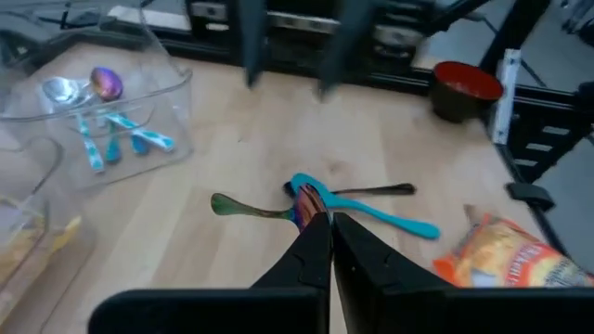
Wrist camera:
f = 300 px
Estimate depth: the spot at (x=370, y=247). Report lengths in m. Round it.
roughly 0.08 metres
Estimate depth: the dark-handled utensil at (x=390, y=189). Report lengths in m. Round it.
roughly 0.37 metres
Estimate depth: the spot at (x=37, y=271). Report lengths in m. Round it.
roughly 0.22 metres
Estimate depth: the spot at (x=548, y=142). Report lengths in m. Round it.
roughly 0.57 metres
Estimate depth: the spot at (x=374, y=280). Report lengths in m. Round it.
roughly 0.06 metres
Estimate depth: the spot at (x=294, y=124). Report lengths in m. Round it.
roughly 0.44 metres
